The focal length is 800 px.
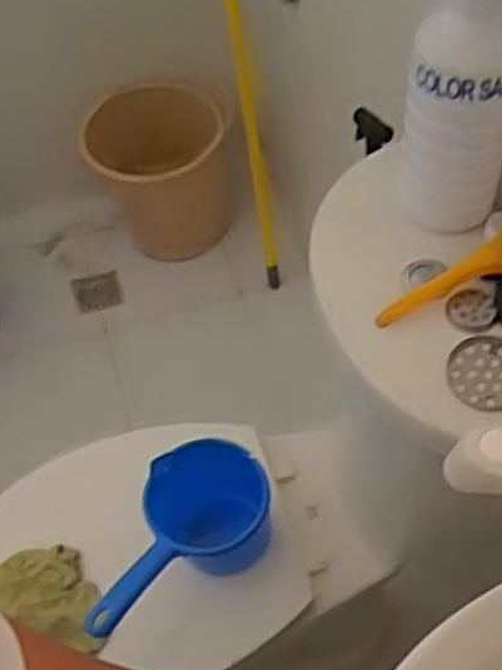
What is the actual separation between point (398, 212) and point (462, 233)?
6.7cm

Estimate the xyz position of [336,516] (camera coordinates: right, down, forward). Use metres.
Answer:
(0.112, 0.239, 1.028)

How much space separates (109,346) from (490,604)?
1440 millimetres

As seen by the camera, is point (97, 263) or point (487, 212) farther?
point (97, 263)

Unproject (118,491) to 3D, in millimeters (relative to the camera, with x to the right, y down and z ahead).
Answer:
(-188, 225, 1149)

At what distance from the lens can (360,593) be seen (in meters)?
0.971

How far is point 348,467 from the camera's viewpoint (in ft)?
3.449

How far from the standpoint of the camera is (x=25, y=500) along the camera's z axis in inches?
44.45

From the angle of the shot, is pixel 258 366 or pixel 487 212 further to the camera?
pixel 258 366

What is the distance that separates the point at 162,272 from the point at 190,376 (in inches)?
9.14

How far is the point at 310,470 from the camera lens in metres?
1.075

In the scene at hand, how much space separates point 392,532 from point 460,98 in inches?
21.18

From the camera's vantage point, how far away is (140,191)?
1713mm

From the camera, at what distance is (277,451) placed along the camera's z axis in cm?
112.3

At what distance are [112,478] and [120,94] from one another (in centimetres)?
80.3

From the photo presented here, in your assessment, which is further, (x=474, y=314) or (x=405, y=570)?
(x=405, y=570)

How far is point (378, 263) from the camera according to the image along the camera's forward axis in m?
0.825

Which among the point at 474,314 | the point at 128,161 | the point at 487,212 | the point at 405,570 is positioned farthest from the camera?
the point at 128,161

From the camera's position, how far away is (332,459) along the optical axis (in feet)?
3.502

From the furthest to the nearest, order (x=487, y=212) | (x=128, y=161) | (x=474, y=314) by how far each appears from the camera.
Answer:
(x=128, y=161) → (x=487, y=212) → (x=474, y=314)

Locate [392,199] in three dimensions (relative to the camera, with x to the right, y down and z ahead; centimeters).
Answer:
(14.0, -12.9, 80.9)

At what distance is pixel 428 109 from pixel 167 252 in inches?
46.61

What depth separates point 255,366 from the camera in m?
1.804
